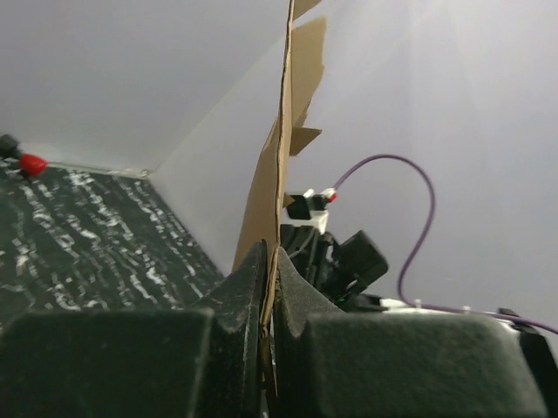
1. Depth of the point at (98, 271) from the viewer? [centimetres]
Around 55.1 cm.
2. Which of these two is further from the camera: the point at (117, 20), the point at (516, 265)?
The point at (516, 265).
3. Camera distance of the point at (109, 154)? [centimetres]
Around 80.2 cm.
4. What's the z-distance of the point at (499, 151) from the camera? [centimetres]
Around 72.9 cm.
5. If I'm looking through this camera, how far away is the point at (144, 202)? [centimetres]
Around 83.1 cm.
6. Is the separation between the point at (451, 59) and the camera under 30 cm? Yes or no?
No.
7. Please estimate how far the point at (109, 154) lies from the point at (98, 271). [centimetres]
Around 35.6 cm.
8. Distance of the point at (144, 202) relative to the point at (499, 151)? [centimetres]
Around 81.5 cm.
